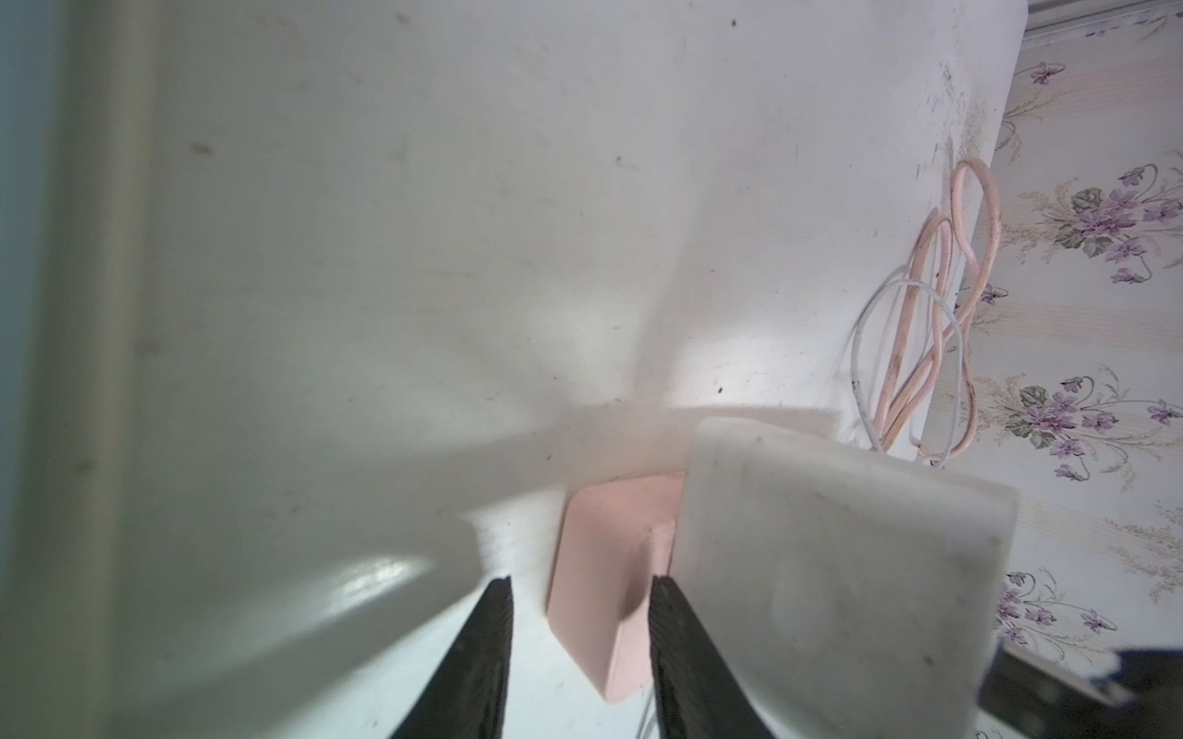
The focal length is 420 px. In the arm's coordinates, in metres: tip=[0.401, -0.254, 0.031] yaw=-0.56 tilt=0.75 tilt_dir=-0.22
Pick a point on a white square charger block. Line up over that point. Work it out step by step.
White square charger block: pixel (835, 619)
Going straight down, the gripper lands at: (532, 551)
Offset right in the picture ≈ 0.020 m
Offset up in the picture ≈ 0.014 m (measured in the arm's xy plane; from this camera angle, the point appears below the landing spot)
Picture right, in the arm's axes = (cos(yaw), sin(yaw)) = (cos(-0.56), sin(-0.56)) = (0.847, -0.531)
Picture up, in the arm's axes = (-sin(yaw), cos(yaw)) = (0.531, 0.847)
Move = offset right × picture right + offset up × picture up = 0.020 × (0.847, -0.531) + 0.014 × (0.531, 0.847) = (0.024, 0.001) m
New position = tip + move = (0.401, -0.254) + (0.024, 0.001) = (0.425, -0.253) m
Length of the move = √(0.024² + 0.001²) = 0.024 m
Lined up already (within 0.02 m)? 0.024 ≥ 0.02, so no
